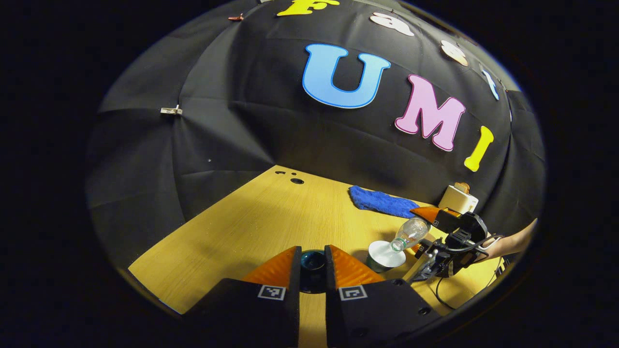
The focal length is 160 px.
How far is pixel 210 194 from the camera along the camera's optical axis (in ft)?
2.002

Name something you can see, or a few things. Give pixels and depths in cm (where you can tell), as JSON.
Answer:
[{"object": "wooden table", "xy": [251, 227], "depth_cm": 27.5}, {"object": "small white toaster", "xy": [458, 198]}, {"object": "blue cloth", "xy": [382, 202], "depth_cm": 51.8}, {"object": "dark teal lid", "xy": [313, 261], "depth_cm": 12.0}, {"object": "white-lined cup", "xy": [385, 253], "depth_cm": 21.2}]

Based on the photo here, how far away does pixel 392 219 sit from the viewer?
17.41 inches

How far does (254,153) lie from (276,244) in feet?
1.725

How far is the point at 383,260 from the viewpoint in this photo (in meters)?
0.199

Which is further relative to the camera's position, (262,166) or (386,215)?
(262,166)

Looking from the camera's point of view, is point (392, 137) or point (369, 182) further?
point (369, 182)

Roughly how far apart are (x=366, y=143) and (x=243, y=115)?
540mm

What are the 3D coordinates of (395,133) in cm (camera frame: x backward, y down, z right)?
(-53.2, -19.7, 35.2)

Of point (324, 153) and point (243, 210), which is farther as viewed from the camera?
point (324, 153)

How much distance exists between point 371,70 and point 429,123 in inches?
13.75

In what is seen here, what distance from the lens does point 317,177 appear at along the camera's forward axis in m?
0.711

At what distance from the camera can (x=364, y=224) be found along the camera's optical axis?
1.283 feet

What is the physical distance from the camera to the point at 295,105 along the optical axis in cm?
54.0

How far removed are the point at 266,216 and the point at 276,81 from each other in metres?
0.557

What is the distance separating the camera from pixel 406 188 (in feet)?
2.101

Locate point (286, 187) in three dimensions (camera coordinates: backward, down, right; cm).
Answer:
(-52.9, 4.4, -8.2)

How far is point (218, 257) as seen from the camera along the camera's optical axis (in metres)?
0.175
